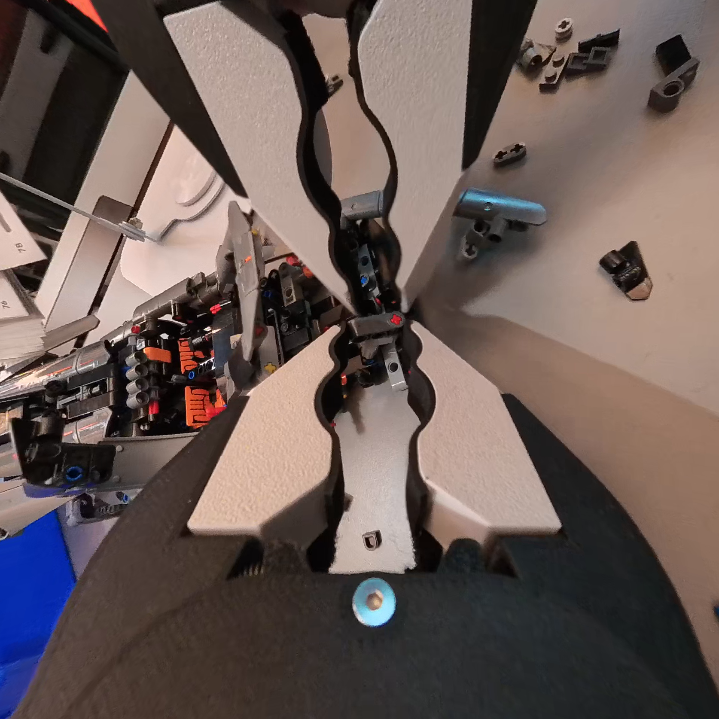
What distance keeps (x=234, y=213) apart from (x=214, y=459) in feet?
0.344

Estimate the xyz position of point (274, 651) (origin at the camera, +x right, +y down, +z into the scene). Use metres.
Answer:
(-0.011, 0.038, 0.045)

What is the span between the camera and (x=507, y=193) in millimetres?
167

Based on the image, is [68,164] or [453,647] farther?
[68,164]

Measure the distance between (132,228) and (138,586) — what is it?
33.3cm

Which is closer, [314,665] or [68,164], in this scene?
[314,665]

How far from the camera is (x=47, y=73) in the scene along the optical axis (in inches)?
36.64

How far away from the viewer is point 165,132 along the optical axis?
0.377 m

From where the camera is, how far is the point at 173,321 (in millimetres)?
216

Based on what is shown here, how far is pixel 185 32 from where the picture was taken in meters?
0.078

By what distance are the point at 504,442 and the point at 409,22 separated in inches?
3.66

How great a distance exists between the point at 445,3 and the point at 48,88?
1.338 m

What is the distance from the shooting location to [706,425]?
0.113m

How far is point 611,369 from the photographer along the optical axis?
0.431ft

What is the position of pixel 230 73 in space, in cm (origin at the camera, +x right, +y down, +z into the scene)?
(-2.9, -6.6, 8.3)

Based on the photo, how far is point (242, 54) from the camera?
80 mm

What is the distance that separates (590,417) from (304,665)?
13.4 cm

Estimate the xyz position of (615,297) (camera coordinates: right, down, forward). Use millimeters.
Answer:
(105, -25, 135)

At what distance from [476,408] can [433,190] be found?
63mm

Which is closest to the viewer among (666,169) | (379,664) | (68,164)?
(379,664)

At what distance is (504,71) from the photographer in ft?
0.253

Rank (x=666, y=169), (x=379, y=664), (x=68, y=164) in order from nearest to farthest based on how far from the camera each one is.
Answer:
1. (x=379, y=664)
2. (x=666, y=169)
3. (x=68, y=164)
